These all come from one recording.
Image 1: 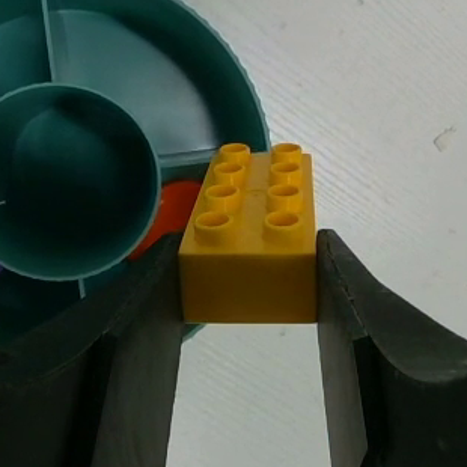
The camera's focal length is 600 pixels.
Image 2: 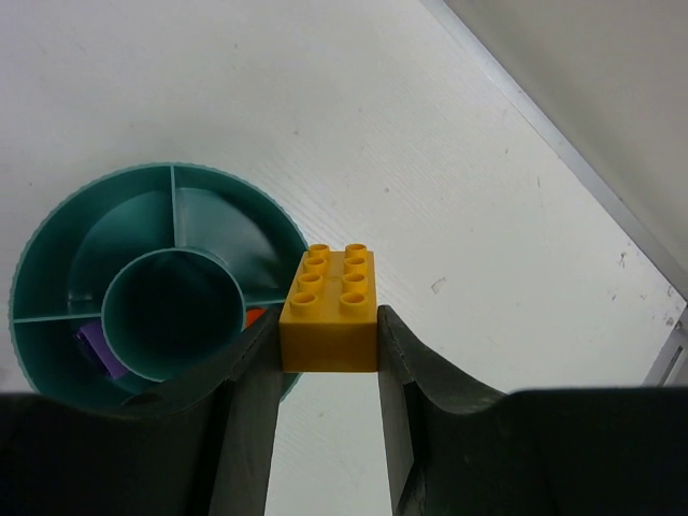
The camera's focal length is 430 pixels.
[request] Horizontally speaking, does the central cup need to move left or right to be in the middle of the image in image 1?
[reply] right
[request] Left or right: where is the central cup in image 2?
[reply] left
